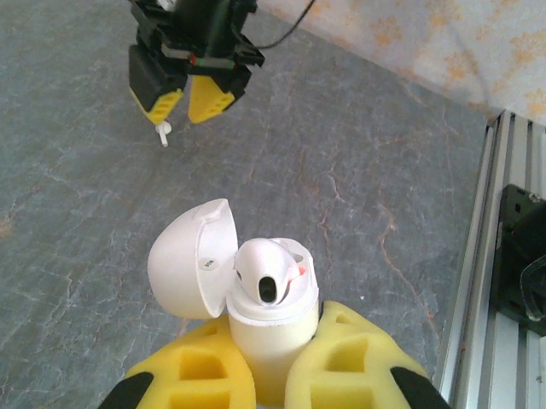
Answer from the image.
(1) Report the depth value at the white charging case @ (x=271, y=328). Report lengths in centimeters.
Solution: 6.6 centimeters
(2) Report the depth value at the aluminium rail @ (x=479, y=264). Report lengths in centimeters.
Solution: 35.4 centimeters
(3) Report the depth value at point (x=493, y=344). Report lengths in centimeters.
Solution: 29.9 centimeters
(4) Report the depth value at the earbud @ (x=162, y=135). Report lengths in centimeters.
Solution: 36.3 centimeters
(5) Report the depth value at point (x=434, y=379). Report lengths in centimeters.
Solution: 26.7 centimeters
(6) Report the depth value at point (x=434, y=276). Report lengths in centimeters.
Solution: 33.1 centimeters
